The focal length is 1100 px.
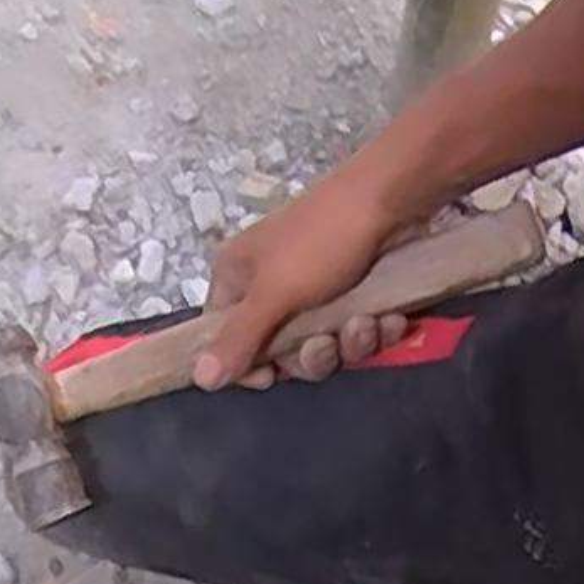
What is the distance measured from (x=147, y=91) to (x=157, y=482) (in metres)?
0.44

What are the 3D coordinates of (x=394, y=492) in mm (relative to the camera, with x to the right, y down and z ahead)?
(49, 97, 527)

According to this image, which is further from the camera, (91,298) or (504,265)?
(91,298)

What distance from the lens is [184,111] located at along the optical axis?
92.6 cm

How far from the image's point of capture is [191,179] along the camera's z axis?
2.930 ft

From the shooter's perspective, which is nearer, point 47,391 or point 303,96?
point 47,391

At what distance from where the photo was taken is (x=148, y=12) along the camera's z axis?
37.21 inches

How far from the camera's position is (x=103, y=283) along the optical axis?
0.85 m

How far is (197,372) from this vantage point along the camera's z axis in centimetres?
52.5

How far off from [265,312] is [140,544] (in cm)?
15.1

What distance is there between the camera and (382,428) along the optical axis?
53.6 centimetres

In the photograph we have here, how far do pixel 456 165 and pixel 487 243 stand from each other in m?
0.04

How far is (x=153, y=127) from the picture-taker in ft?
3.00

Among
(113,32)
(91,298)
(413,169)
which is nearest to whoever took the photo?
(413,169)

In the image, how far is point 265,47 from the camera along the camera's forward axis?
0.95 meters

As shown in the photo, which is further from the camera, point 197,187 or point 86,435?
point 197,187

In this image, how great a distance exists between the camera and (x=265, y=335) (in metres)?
0.53

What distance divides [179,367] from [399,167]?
0.481 feet

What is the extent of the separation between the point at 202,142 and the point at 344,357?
410 millimetres

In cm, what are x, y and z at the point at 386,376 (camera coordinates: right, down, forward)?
(4.7, 4.2, 54.3)

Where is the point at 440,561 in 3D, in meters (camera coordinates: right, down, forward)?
(0.070, 0.127, 0.513)

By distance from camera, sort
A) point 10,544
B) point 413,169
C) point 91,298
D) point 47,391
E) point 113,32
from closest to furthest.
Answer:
point 413,169 → point 47,391 → point 10,544 → point 91,298 → point 113,32

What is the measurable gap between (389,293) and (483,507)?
0.11 metres
